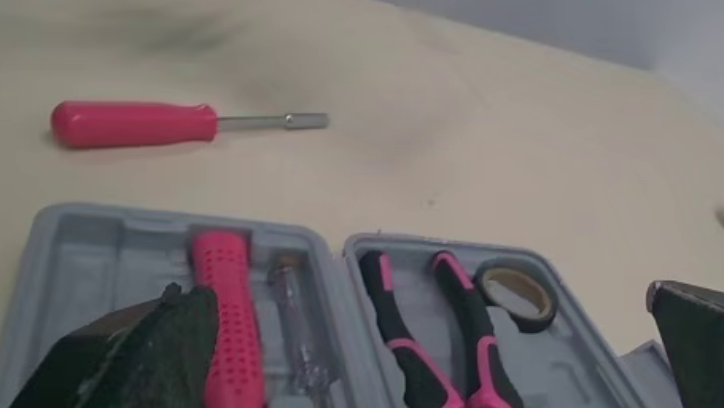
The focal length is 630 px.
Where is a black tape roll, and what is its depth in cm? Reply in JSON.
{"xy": [498, 279], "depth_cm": 32.5}
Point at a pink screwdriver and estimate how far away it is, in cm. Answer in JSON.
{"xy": [81, 123], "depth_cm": 31.0}
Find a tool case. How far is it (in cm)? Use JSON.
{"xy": [96, 260], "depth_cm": 25.1}
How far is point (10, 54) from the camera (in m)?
0.37
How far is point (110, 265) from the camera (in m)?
0.25
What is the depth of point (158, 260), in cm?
26.0
